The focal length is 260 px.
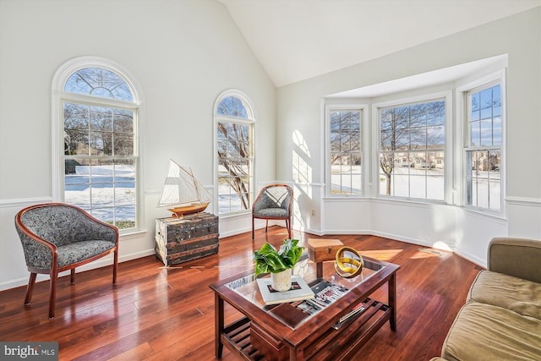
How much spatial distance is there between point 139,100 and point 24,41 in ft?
3.77

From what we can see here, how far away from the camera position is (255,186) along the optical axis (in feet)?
16.0

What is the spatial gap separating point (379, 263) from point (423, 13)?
2899 mm

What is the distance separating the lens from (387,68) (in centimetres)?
369

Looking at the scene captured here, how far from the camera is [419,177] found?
4.06m

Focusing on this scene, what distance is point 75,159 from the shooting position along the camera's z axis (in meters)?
3.04

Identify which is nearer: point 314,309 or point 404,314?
point 314,309

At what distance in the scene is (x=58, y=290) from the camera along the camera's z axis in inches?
103

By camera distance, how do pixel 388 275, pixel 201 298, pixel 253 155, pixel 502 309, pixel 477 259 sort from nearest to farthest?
pixel 502 309 → pixel 388 275 → pixel 201 298 → pixel 477 259 → pixel 253 155

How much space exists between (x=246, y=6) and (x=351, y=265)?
416cm

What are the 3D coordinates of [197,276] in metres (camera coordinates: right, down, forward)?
(-0.82, 1.08, 2.92)

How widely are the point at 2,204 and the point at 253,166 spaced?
3.29 meters

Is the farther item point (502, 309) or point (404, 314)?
point (404, 314)

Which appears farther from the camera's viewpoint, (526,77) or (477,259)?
(477,259)

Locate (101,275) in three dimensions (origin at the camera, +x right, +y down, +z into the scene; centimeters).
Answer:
(-191, 107, 296)

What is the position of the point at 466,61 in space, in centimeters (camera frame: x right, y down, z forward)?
(225, -137, 301)

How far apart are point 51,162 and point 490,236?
504 cm

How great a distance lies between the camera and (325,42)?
3930 mm

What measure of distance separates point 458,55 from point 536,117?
3.48ft

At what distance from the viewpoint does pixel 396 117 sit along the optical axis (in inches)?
168

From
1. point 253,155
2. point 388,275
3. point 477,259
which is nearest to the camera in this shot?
point 388,275

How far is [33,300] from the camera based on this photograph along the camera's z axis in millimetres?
2424

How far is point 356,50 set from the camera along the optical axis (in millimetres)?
3820
